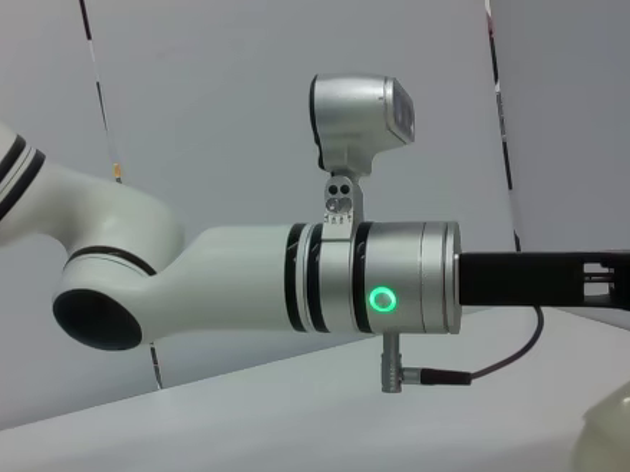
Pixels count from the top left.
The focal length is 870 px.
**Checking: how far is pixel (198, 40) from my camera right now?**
Depth: 82.5 cm.

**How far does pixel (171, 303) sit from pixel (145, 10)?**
42.8 cm or so.

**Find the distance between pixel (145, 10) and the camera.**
The camera is 80.8 cm from pixel (145, 10).

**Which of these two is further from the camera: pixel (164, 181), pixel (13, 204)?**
That would be pixel (164, 181).

